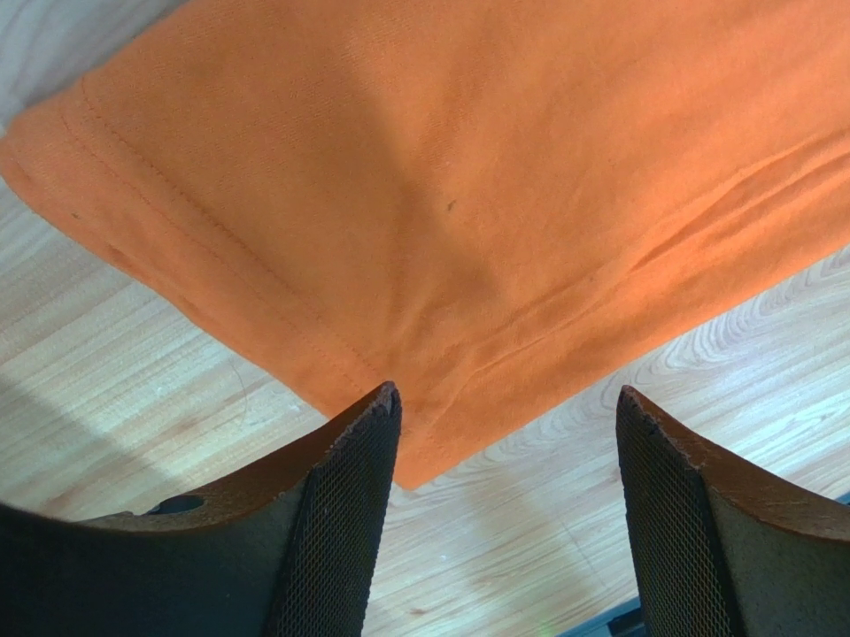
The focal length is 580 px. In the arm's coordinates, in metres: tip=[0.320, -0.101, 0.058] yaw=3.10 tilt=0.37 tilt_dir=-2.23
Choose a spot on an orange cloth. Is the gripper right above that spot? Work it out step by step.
Orange cloth: at (448, 193)
Spot straight below the gripper: (479, 314)
Offset right in the picture ≈ -0.008 m
Offset up in the picture ≈ 0.042 m
Picture right, in the arm's axes = (cos(yaw), sin(yaw)) = (cos(3.10), sin(3.10)) = (-0.999, 0.042)
Picture up, in the arm's axes = (-sin(yaw), cos(yaw)) = (-0.042, -0.999)
Move = offset right * picture right + offset up * picture up = -0.008 * (-0.999, 0.042) + 0.042 * (-0.042, -0.999) = (0.006, -0.042) m
Target = tip + move = (0.320, -0.101) + (0.006, -0.042) = (0.326, -0.143) m
Distance to move = sqrt(0.006^2 + (-0.042)^2) = 0.042 m
Lined up (within 0.02 m)? 0.042 >= 0.02, so no
